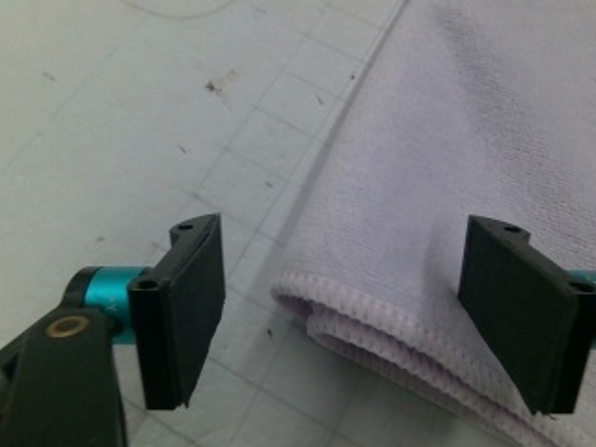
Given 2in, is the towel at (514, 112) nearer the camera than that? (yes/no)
No.
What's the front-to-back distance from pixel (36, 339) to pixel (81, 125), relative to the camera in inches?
3.0
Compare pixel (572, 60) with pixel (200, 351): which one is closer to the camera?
pixel (200, 351)
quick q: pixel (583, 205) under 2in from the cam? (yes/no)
No.
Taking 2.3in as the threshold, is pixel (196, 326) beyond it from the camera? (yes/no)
Yes.
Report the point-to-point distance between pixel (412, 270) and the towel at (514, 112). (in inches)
3.1
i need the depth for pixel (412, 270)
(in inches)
3.8
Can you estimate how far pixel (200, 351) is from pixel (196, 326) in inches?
0.2
